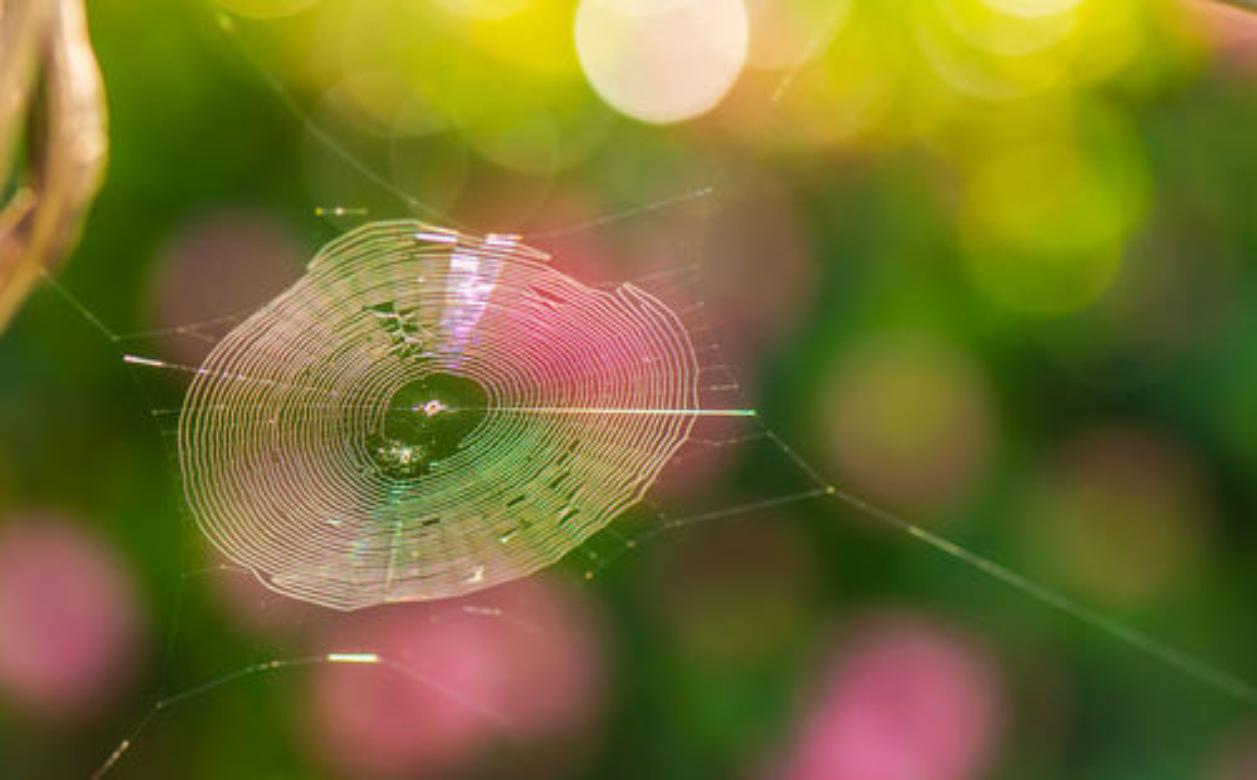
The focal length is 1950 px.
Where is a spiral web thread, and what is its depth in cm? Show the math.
Position in the image: (406, 494)
Endpoints: (184, 474), (697, 363)
Span in pixels = √((697 - 184)² + (474 - 363)²) = 525 px
True span ≈ 17.0 cm
Depth = focal length × true span / span in pixels = 1950 × 17.0 / 525 = 63.1 cm
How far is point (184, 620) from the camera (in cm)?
59.7
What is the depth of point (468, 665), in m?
0.615
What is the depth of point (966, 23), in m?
0.571
